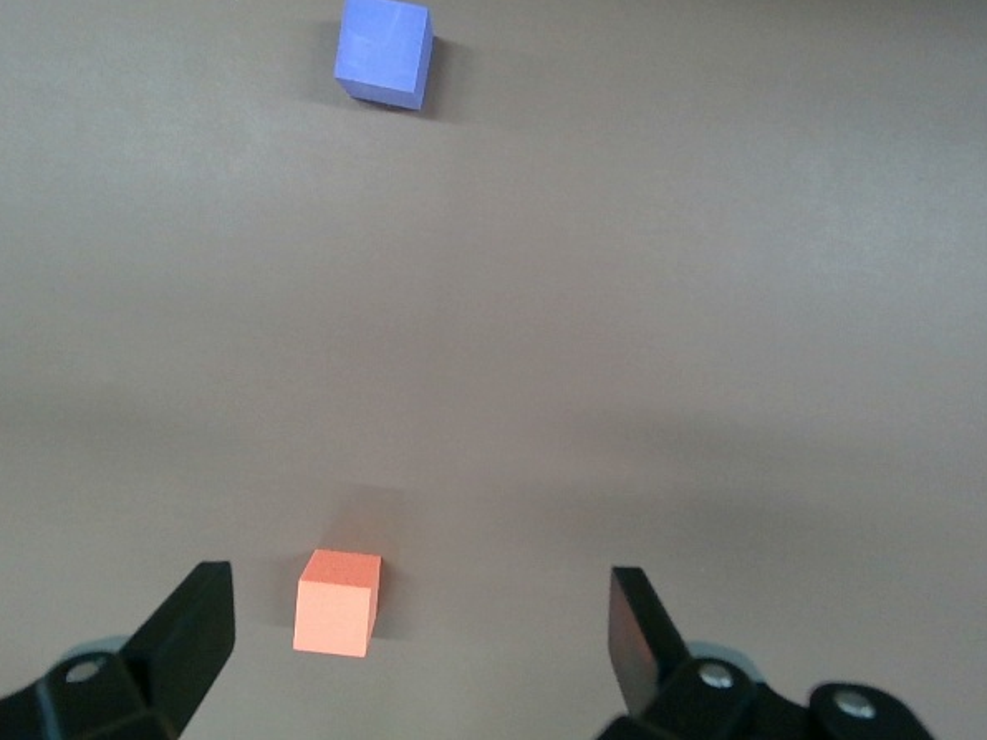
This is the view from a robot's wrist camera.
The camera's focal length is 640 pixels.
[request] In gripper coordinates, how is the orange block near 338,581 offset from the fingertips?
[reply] Left: 9.5 cm / down: 17.9 cm / forward: 35.1 cm.
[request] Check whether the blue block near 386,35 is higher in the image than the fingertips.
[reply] Yes.
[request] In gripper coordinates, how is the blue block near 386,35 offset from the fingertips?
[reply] Left: 4.6 cm / up: 24.6 cm / forward: 32.5 cm.
